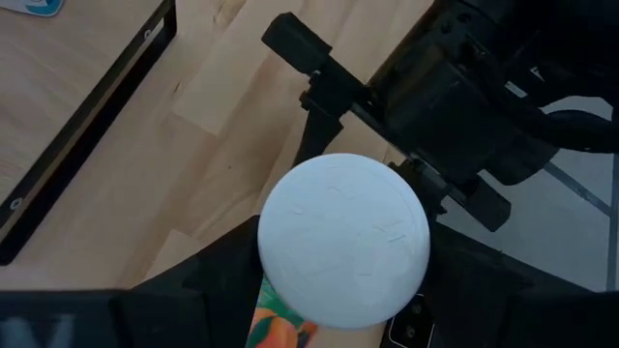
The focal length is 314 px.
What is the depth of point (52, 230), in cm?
20.3
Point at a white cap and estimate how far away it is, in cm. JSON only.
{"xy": [343, 241], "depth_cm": 8.6}
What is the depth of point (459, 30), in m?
0.157
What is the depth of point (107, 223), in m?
0.215
